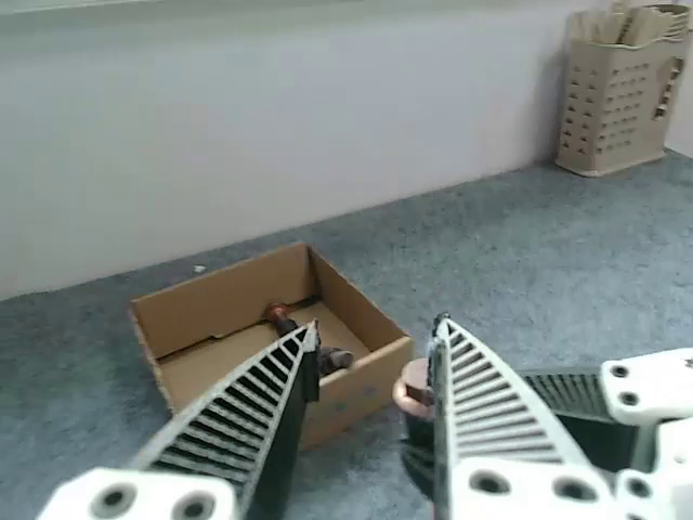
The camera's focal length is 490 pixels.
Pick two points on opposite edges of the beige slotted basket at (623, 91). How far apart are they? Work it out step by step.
Real size: about 14.4 cm
Edges: (565, 90), (674, 103)
Size in pixels = sqrt((674 - 565)^2 + (103 - 90)^2) = 110 px
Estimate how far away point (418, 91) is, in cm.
55.3
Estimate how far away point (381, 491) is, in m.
0.290
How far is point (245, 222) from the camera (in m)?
0.537
